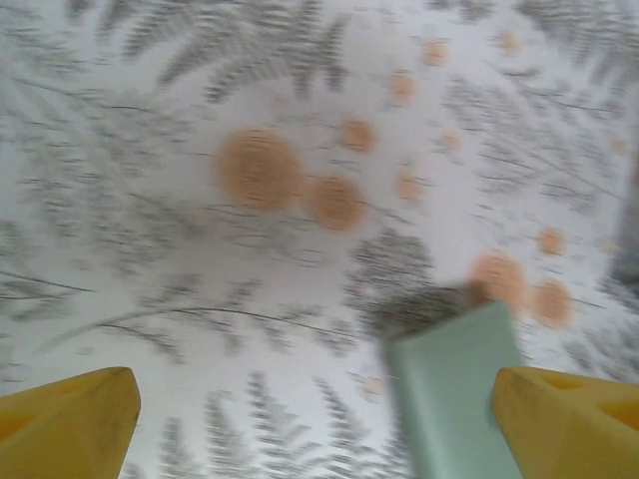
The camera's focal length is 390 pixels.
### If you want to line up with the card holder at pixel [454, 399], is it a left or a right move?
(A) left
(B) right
B

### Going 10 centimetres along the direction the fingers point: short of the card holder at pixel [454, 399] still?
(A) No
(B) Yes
A

